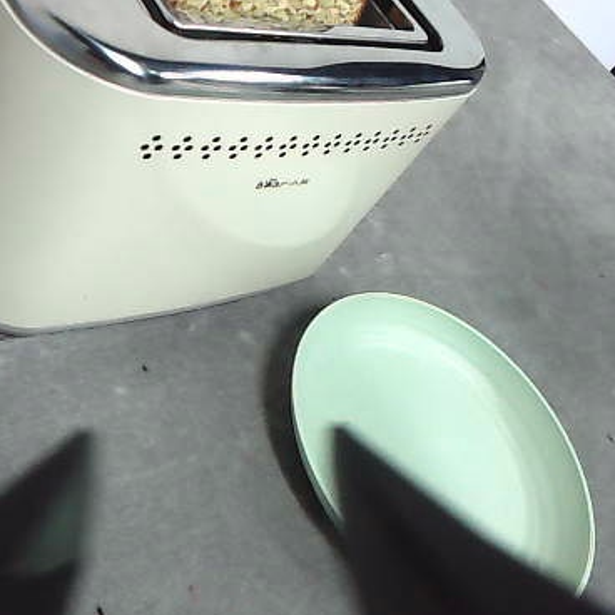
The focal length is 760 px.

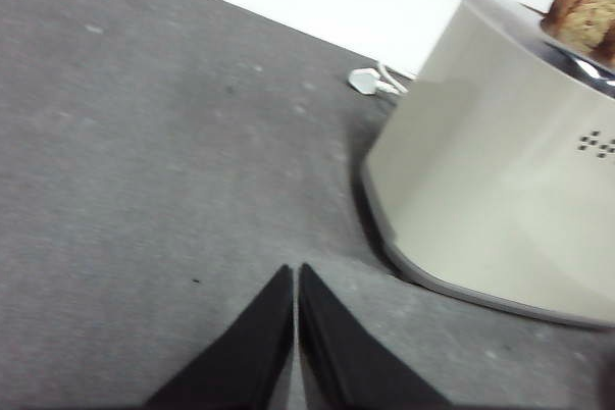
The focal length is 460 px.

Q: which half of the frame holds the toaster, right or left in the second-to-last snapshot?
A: Left.
